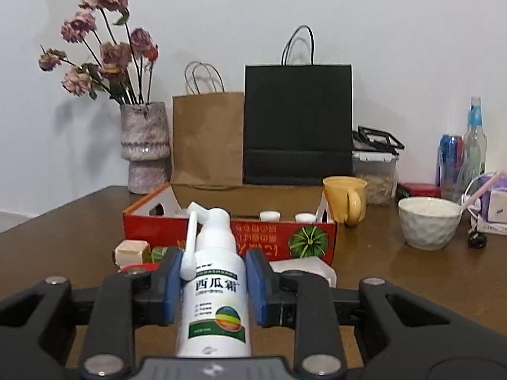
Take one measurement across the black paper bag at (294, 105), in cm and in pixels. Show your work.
True size: about 25.1 cm
Endpoints: (244, 105), (351, 105)
Size in pixels = 351 - 244 = 107 px
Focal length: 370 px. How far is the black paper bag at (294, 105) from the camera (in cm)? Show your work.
Distance = focal length * true size / size in pixels = 370 * 25.1 / 107 = 86.8 cm
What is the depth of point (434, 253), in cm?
53.3
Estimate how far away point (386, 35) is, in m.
0.829
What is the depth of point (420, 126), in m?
0.847
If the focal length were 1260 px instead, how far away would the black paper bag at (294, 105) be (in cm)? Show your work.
Distance = focal length * true size / size in pixels = 1260 * 25.1 / 107 = 295.6 cm
